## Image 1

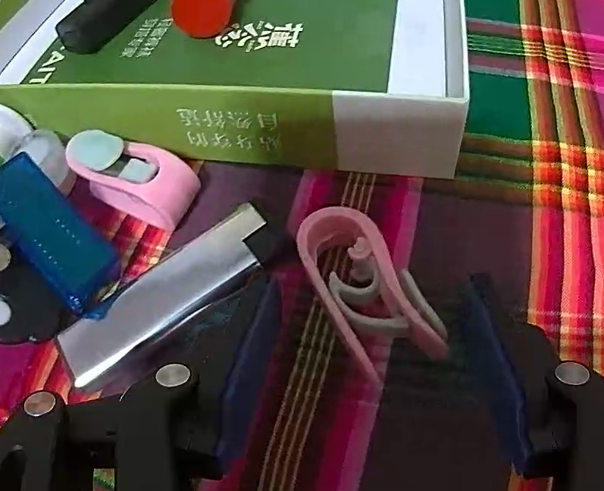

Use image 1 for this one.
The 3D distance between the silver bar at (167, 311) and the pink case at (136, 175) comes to 5 cm.
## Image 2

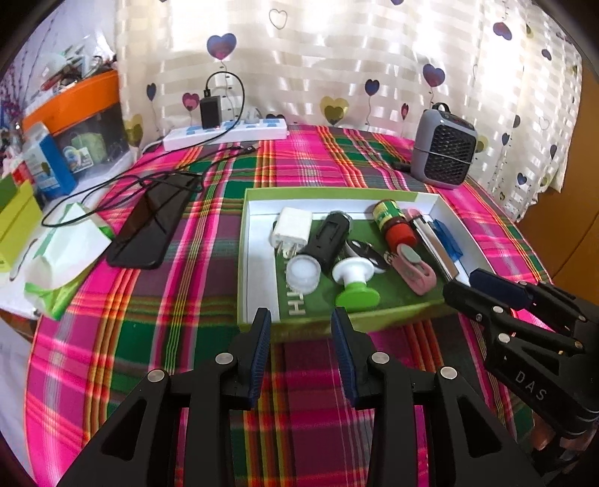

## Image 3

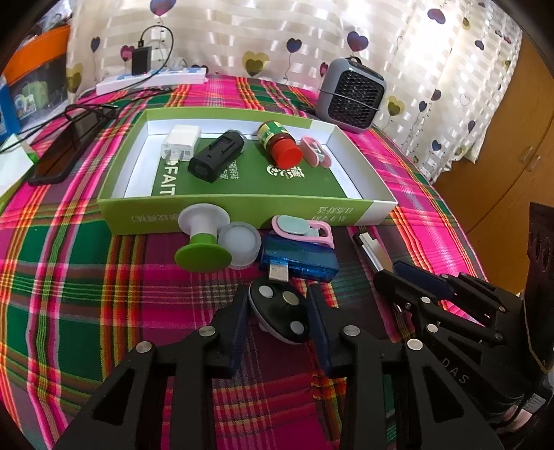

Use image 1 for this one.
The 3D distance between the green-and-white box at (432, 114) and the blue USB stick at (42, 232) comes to 12 cm.
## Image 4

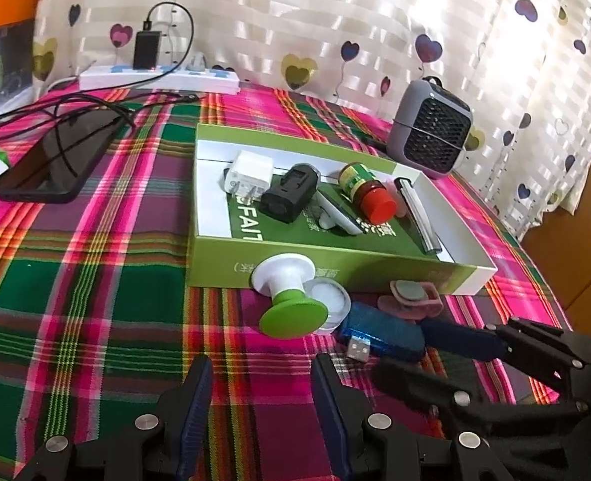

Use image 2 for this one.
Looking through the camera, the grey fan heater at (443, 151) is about 29 cm away.
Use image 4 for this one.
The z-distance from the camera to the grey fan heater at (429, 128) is 38 cm.
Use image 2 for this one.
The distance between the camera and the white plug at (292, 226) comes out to 21 cm.
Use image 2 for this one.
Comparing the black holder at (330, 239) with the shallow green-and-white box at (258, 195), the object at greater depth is the shallow green-and-white box.
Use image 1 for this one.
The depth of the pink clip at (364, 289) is 12 cm.
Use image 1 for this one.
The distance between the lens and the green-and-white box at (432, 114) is 12 cm.
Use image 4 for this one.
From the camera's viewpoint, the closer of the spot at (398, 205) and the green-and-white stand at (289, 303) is the green-and-white stand at (289, 303).
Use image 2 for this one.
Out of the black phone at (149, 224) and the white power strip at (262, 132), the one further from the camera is the white power strip.
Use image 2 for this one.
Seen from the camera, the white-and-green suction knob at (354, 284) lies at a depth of 16 cm.
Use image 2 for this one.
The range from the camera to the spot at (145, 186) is 26 cm.
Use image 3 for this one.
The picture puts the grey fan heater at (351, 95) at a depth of 29 cm.
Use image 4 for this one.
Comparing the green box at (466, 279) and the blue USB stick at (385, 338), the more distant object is the green box.
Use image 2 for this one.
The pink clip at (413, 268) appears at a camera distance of 19 cm.
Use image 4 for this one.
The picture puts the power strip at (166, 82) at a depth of 39 cm.
